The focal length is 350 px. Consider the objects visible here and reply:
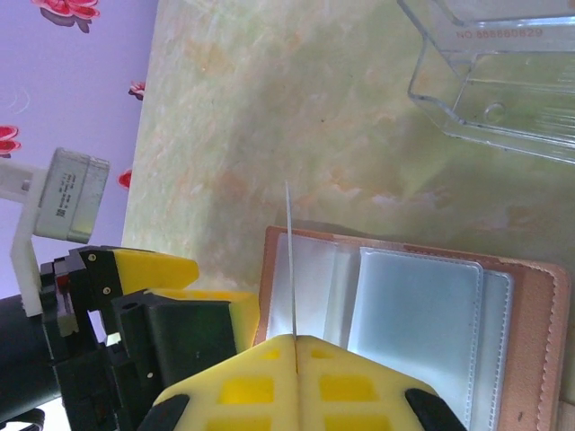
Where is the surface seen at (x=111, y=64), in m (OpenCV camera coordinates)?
(-0.332, -0.284, 0.646)

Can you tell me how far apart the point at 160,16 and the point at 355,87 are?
543 mm

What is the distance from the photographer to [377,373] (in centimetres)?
6.9

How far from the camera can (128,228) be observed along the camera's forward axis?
56.1 centimetres

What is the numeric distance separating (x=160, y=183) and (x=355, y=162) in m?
0.34

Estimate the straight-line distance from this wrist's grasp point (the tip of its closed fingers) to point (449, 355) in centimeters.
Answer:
6.7

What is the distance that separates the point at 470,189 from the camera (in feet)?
0.45

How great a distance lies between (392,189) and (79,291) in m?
0.17

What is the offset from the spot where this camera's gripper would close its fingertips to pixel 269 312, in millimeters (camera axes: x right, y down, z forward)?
(-14, 21, 116)

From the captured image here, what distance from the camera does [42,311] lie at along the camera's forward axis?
0.16 metres

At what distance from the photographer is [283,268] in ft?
0.68

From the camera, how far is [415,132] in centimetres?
16.1

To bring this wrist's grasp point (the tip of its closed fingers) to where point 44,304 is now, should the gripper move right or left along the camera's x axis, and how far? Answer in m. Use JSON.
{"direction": "left", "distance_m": 0.114}

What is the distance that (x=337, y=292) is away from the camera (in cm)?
17.2

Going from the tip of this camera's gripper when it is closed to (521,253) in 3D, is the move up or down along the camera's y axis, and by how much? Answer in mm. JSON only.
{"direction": "up", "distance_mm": 23}

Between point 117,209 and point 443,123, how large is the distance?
0.64 meters

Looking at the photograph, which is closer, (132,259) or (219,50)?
(132,259)

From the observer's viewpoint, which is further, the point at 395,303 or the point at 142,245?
the point at 142,245

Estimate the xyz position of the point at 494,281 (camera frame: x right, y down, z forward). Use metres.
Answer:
(0.069, 0.022, 0.118)

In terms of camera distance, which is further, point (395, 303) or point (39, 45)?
point (39, 45)

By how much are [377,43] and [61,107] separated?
0.62 metres

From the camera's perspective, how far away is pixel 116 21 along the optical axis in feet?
2.12

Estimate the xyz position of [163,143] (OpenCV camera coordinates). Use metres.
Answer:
(-0.172, -0.099, 0.474)

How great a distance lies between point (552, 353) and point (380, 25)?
0.17m

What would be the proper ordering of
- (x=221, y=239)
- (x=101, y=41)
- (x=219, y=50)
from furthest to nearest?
(x=101, y=41), (x=219, y=50), (x=221, y=239)

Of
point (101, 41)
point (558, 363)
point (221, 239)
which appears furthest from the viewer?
point (101, 41)

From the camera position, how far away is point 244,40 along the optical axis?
0.32 m
